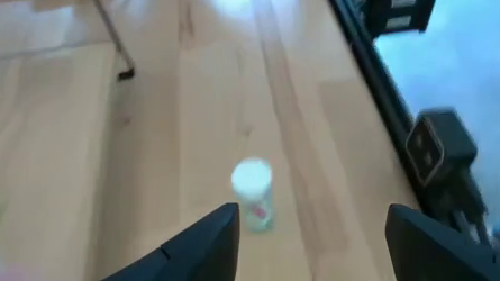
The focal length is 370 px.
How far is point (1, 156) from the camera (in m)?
0.282
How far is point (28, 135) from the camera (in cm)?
29.3
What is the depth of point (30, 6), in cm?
49.5
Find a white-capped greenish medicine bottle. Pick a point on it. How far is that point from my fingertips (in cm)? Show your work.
Where the fingertips would meet: pixel (313, 226), depth ≈ 11.0 cm
White-capped greenish medicine bottle: pixel (250, 175), depth ≈ 24.2 cm
Forward = object depth - fingertip depth = 24.2 - 11.0 = 13.2 cm
Right of the fingertips ≈ -3.0 cm
Down from the fingertips ≈ -1.0 cm
Straight-line distance = sqrt(forward^2 + right^2 + down^2) = sqrt(13.2^2 + (-3.0)^2 + (-1.0)^2) = 13.6 cm
